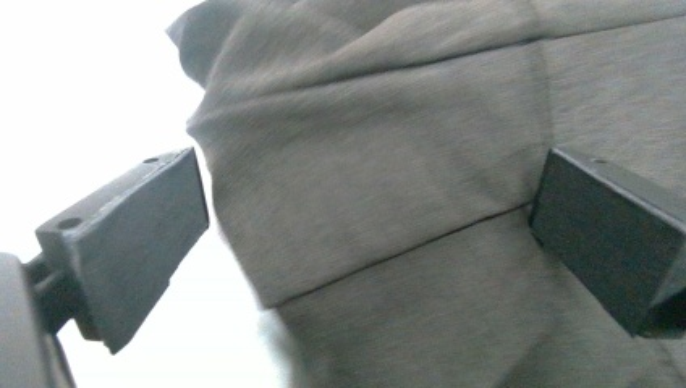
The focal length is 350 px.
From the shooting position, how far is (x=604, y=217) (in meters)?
0.074

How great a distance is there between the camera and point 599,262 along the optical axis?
0.076 m

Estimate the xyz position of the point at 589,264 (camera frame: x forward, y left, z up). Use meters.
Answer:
(0.078, -0.055, -0.016)

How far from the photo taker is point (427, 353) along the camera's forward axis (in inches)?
3.47

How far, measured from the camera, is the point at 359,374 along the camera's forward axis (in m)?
0.086

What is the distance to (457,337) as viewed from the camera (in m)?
0.089

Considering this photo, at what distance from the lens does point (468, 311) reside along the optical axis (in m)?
0.090

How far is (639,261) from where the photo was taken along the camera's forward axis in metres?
0.066

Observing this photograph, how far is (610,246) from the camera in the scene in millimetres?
73

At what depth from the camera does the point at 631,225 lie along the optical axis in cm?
6.8
